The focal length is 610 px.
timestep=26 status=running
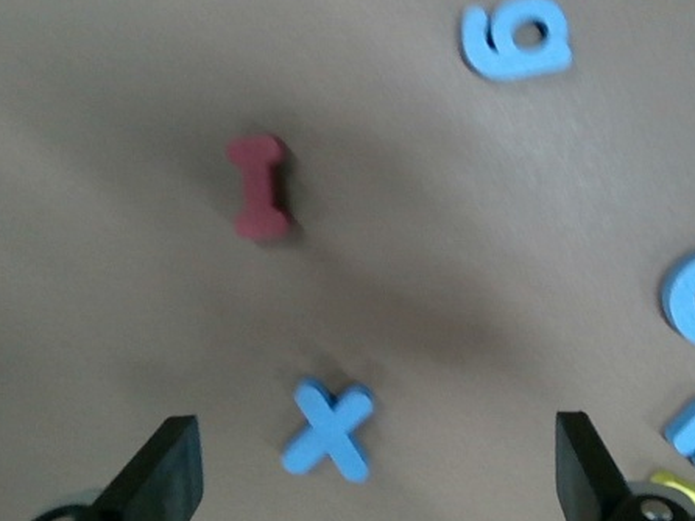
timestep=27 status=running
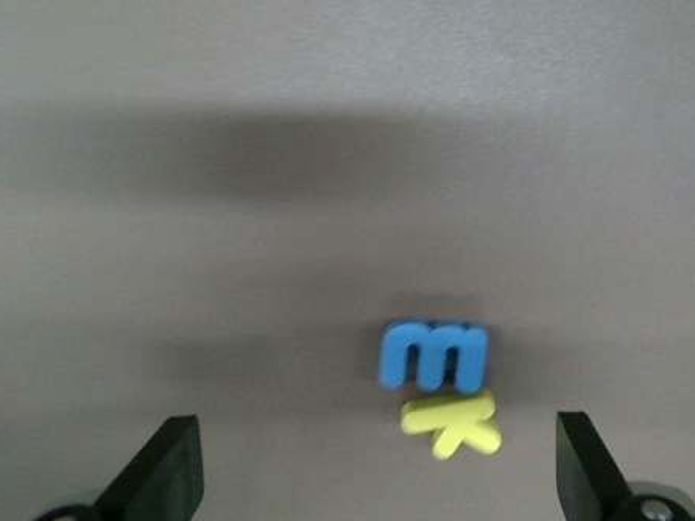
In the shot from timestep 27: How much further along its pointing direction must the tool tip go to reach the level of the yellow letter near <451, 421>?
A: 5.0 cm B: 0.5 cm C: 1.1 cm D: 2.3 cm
A
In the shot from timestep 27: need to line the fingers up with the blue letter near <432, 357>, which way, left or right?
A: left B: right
B
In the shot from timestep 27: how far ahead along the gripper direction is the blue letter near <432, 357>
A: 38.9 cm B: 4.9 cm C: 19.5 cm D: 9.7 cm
B
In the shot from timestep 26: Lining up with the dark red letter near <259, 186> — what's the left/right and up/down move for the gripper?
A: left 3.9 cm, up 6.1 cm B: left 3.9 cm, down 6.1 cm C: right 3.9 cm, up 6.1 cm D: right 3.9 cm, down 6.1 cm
A
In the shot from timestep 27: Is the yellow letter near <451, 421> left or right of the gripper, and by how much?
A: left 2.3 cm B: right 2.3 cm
B
